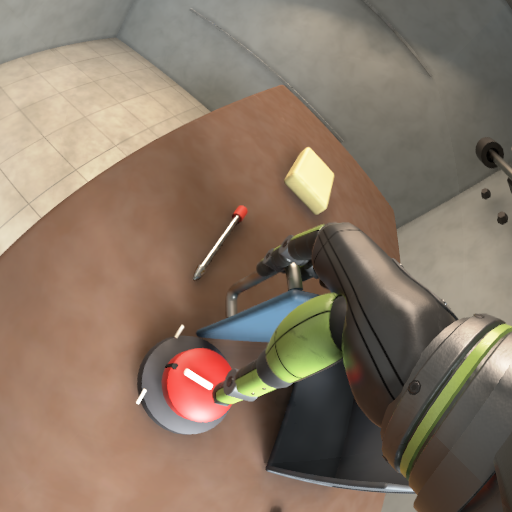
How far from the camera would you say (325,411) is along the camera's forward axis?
31.3 centimetres

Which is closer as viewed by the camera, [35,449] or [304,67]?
[35,449]

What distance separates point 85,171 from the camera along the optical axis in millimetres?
1063

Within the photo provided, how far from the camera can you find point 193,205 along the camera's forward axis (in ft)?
1.088

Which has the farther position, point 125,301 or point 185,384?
point 125,301

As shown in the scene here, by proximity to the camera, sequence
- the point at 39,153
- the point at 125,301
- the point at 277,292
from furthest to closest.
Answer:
the point at 39,153 > the point at 277,292 > the point at 125,301

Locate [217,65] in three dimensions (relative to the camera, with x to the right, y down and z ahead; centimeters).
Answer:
(-29.7, -146.8, 165.1)

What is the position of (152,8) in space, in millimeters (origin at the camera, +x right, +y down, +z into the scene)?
(-858, -2051, 1374)

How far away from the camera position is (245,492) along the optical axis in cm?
20.4

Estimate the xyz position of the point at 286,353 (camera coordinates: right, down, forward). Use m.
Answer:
(0.013, 0.040, 0.103)

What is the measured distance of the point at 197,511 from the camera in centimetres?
16.6

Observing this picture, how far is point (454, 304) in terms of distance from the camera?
116.4 centimetres

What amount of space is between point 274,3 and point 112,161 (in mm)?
1508

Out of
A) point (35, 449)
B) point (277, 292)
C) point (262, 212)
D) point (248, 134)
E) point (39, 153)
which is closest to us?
point (35, 449)

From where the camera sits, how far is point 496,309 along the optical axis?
911 millimetres

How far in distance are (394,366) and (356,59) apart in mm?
1950

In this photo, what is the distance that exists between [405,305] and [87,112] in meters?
1.749

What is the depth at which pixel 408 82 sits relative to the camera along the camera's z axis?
1.294 metres

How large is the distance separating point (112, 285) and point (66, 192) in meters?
1.085

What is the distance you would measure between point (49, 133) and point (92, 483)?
59.75 inches

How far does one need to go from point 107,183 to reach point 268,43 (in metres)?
1.857

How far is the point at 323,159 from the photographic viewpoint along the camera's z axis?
2.316 feet

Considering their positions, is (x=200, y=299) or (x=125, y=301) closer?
(x=125, y=301)
